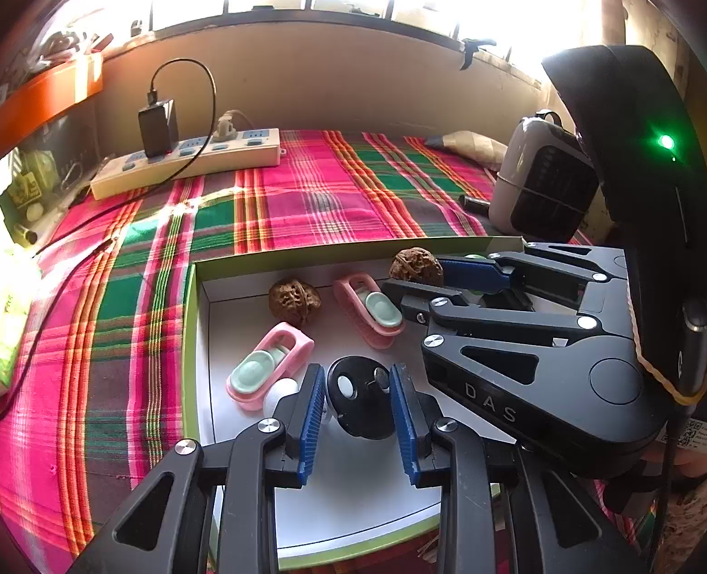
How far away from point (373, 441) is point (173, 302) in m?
0.146

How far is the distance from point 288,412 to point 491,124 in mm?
664

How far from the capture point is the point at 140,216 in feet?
0.693

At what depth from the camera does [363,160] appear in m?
0.334

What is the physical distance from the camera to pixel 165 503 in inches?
1.74

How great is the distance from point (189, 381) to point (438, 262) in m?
0.139

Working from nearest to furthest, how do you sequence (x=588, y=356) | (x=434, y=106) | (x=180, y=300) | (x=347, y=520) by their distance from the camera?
(x=588, y=356), (x=347, y=520), (x=180, y=300), (x=434, y=106)

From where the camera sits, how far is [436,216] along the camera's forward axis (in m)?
0.262

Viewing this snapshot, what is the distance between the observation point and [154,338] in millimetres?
136

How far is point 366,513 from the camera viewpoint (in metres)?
0.095

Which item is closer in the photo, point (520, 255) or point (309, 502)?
point (309, 502)

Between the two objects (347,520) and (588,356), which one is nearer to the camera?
(588,356)

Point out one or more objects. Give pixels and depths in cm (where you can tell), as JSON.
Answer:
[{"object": "small white ball", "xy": [281, 391]}, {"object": "black round disc", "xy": [363, 403], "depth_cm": 10.8}]

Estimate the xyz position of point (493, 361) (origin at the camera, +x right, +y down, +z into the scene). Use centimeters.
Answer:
(4.3, 2.3, 7.7)

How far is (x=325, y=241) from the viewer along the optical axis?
0.685 feet

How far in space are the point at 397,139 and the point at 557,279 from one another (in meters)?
0.394

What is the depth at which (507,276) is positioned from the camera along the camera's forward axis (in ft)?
0.417

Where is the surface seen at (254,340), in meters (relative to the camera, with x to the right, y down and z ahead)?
(-0.055, 0.029, 0.147)
